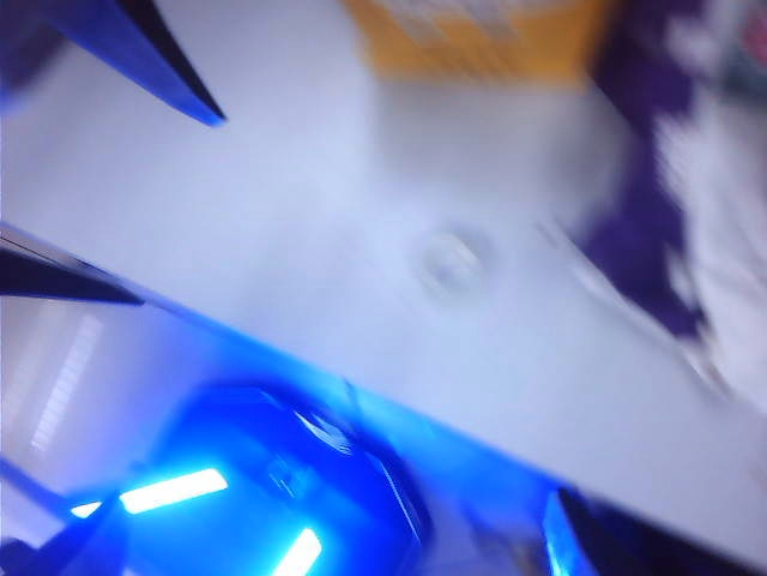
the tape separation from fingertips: 29 centimeters.
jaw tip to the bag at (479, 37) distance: 30 centimeters.
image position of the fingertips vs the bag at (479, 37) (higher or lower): Lower.
